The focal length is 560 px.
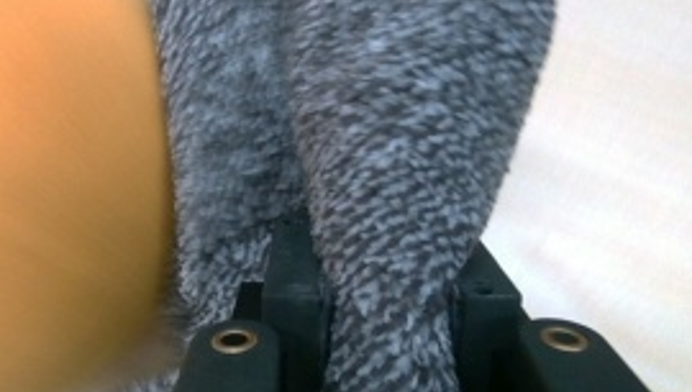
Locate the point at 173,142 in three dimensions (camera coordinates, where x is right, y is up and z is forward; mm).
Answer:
(-31, 10, 99)

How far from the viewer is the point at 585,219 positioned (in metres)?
0.190

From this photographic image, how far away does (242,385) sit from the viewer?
6.1cm

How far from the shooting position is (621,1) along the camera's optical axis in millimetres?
235

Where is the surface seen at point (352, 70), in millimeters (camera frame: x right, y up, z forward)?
(1, 19, 84)

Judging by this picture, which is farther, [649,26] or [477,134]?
[649,26]

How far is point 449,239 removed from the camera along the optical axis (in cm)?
7.9

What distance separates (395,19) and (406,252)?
3.6 cm

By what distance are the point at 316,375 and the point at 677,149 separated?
7.38 inches

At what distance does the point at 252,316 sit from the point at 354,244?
0.062ft

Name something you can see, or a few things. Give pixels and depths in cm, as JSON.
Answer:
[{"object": "grey knitted sock", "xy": [390, 101], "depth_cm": 8.1}]

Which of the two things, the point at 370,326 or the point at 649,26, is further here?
the point at 649,26

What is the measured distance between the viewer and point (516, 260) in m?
0.180

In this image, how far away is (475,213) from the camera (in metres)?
0.083

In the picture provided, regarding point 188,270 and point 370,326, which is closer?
point 370,326

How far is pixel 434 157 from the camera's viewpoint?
0.080m

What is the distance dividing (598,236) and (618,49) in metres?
0.083

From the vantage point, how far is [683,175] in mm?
204
